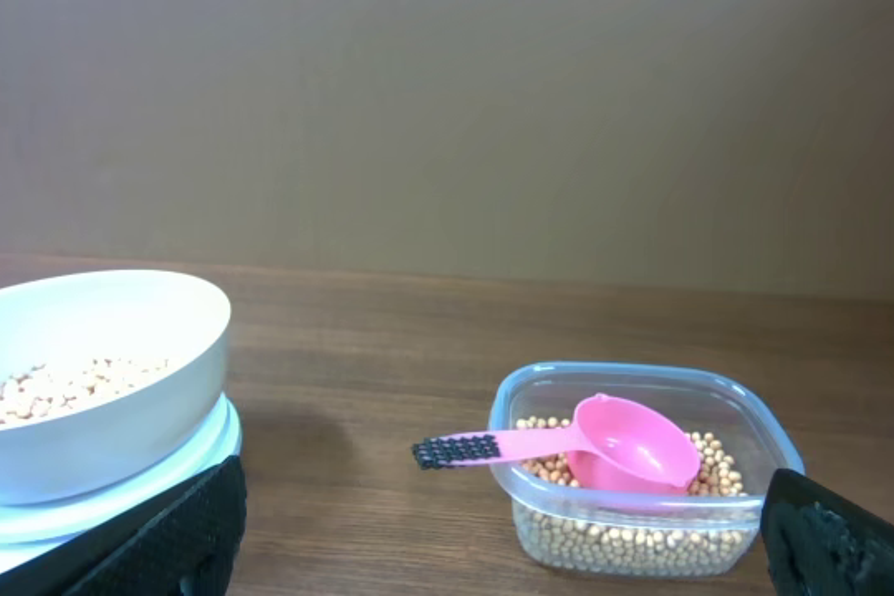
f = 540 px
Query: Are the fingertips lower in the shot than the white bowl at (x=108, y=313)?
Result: Yes.
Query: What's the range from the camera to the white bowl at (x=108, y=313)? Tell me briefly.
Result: I'd estimate 35.8 cm.
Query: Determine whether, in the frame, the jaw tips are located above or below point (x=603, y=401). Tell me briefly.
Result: The jaw tips appear below point (x=603, y=401) in the frame.
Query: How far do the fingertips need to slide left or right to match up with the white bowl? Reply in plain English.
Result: 26.9 cm to the left to line up with the white bowl.
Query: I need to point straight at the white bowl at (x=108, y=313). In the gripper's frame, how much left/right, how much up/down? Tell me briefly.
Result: Shift 26.9 cm to the left and 8.7 cm down.
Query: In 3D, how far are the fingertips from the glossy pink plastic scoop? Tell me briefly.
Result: Around 24.2 cm, I'd say.
